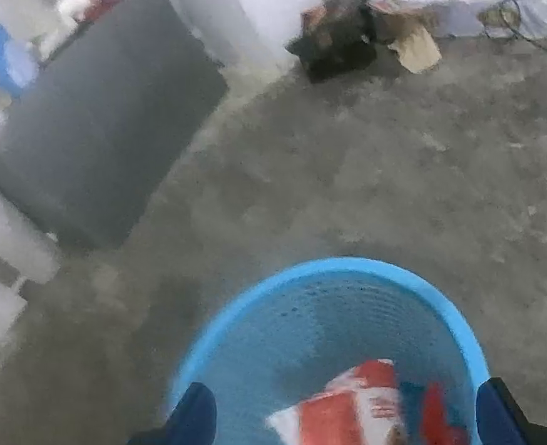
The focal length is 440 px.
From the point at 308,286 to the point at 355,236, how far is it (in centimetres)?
29.6

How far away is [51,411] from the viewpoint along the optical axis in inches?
30.09

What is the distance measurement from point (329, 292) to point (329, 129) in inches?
21.05

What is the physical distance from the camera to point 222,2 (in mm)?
1023

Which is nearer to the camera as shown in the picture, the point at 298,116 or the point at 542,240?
the point at 542,240

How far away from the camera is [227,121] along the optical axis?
1.068 metres

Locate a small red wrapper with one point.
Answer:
(441, 428)

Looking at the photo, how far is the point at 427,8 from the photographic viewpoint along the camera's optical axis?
0.815 metres

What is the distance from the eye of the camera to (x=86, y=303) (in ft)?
2.978

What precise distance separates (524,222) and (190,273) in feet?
1.822

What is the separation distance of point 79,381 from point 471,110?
88.1cm

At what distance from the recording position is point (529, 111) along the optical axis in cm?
62.2

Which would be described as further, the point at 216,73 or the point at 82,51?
the point at 216,73

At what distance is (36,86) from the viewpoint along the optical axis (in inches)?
30.53

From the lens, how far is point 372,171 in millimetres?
709

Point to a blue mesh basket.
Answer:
[338, 268]

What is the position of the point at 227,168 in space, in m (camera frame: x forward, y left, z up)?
(0.930, 0.100, 0.116)

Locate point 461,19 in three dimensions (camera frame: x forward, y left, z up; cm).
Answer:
(80.6, -37.5, 44.7)

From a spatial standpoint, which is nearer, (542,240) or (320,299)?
(320,299)
